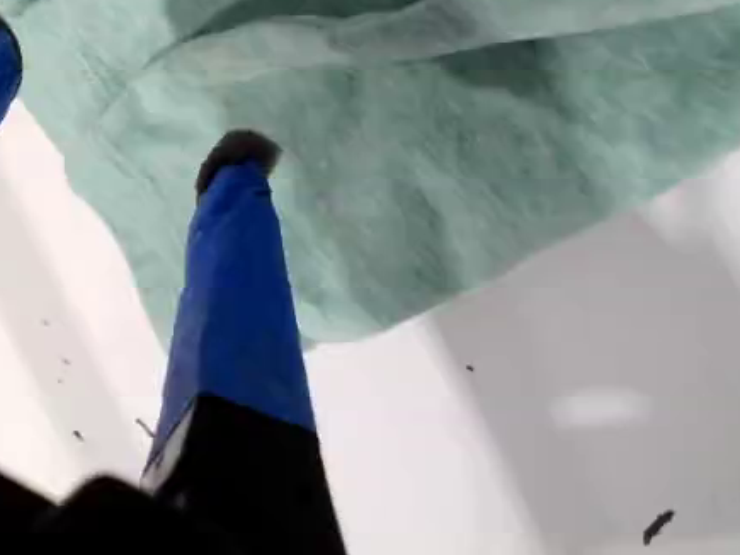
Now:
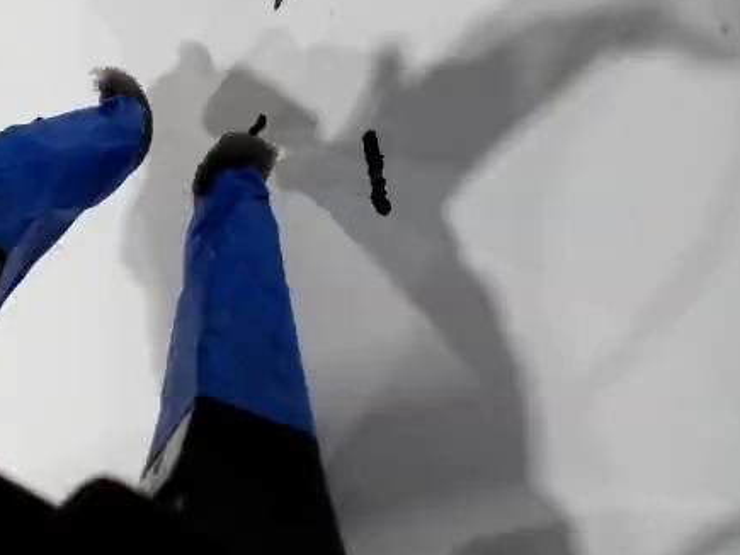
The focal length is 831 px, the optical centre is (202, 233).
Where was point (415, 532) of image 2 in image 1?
out of view
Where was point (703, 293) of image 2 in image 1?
out of view
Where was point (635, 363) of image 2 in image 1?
out of view
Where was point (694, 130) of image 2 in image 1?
out of view
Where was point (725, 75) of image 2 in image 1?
out of view
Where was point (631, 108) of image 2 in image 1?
out of view
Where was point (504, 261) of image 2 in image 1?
out of view
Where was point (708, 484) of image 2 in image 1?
out of view
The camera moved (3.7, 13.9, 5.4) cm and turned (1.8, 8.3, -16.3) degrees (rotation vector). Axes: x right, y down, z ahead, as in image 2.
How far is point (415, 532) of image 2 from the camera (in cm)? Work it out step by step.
Same point in image 1: out of view, so can't triangulate
Estimated depth ≈ 18.4 cm
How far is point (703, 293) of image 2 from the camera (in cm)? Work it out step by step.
Same point in image 1: out of view, so can't triangulate
Estimated depth ≈ 14.7 cm
